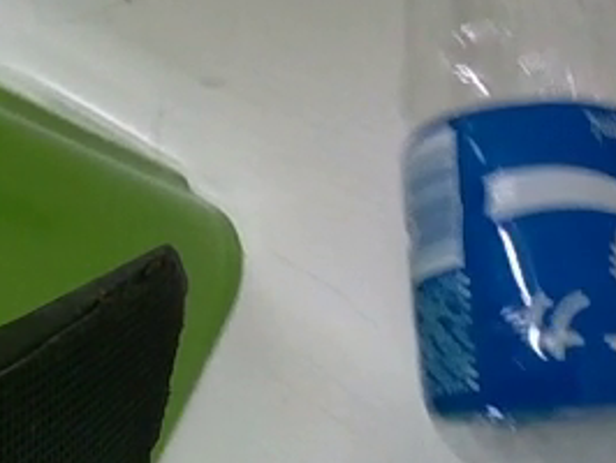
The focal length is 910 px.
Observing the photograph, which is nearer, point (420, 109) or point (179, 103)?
point (420, 109)

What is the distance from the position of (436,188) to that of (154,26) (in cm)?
19.7

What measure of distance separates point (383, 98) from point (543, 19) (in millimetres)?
80

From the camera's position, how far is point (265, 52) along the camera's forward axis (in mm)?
331

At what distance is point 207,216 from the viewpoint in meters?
0.31

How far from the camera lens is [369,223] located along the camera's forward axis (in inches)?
11.39

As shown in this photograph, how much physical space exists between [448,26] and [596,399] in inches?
3.89

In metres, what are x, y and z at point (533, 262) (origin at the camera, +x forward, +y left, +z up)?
(0.191, -0.048, -0.007)

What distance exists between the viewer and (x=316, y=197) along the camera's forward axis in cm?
30.3

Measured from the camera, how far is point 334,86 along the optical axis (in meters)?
0.31

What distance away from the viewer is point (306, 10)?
325 millimetres

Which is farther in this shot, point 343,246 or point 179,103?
point 179,103

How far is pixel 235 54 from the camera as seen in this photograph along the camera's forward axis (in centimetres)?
33.9

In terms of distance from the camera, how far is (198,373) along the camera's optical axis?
12.18 inches

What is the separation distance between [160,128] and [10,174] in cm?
11.4

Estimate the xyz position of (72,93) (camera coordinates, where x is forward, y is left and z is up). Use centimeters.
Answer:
(38.3, 9.3, 5.6)

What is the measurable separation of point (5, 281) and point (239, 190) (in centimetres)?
9.6

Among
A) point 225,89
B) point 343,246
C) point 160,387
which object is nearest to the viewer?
point 160,387

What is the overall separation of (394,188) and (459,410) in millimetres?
105

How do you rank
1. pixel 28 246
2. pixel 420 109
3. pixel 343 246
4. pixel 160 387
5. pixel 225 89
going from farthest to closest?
pixel 225 89 > pixel 343 246 > pixel 28 246 > pixel 420 109 > pixel 160 387

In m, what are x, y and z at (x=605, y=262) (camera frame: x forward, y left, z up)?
(0.188, -0.064, -0.007)

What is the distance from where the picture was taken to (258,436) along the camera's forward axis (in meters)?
0.29
